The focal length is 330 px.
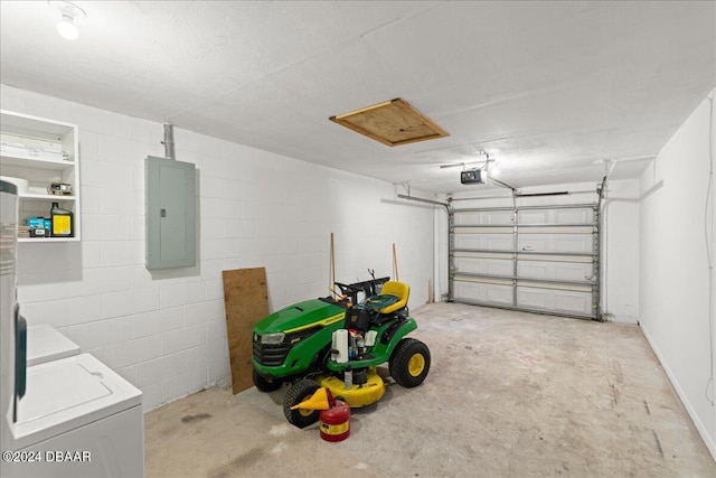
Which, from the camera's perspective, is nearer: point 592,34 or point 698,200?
point 592,34

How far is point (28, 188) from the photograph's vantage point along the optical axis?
2125 millimetres

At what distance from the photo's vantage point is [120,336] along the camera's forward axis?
263cm

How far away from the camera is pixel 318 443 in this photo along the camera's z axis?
2.35m

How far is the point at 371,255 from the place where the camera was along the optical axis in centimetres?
547

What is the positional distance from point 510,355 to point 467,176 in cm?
226

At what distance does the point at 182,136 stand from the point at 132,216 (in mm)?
852

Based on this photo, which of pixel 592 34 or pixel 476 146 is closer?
pixel 592 34

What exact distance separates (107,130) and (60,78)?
565mm

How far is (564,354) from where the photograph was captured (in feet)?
13.6

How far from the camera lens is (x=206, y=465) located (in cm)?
215

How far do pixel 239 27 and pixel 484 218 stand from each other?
6.34 meters

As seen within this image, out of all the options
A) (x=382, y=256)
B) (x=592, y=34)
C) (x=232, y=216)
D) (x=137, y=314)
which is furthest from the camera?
(x=382, y=256)

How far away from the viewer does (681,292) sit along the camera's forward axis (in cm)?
296

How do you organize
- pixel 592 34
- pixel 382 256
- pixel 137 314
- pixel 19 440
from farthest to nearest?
pixel 382 256 > pixel 137 314 > pixel 592 34 > pixel 19 440

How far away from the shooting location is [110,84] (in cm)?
210

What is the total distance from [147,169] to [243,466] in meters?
2.31

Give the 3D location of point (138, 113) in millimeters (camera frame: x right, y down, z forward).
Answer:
(-1728, -985, 2625)

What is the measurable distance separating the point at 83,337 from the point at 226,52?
2253 millimetres

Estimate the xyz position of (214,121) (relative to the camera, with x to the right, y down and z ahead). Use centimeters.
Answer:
(-120, -98, 279)

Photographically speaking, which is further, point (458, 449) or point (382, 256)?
point (382, 256)

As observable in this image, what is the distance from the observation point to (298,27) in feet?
4.98

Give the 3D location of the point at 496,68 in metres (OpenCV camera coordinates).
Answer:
(0.80, -0.98, 1.92)
